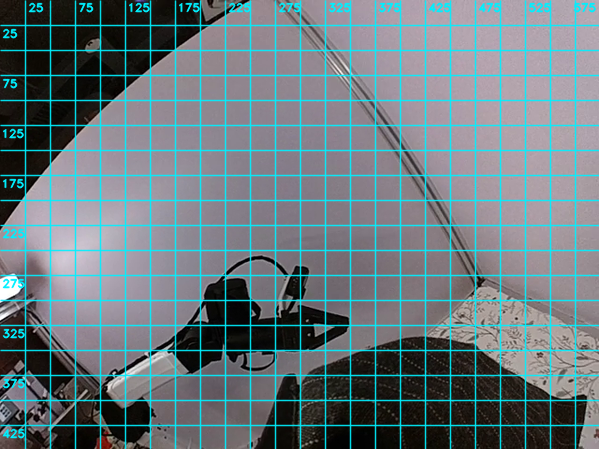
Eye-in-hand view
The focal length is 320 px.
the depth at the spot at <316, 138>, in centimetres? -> Around 69.9cm
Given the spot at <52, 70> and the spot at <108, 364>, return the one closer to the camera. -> The spot at <108, 364>
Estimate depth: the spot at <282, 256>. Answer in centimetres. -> Around 71.8cm
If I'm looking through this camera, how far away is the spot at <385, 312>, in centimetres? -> Around 77.7cm
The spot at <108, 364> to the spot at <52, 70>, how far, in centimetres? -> Around 230.6cm
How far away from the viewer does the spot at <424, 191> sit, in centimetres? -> Around 73.9cm
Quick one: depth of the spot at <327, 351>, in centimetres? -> Around 76.8cm
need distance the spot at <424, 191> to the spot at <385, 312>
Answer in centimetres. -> Around 32.2cm
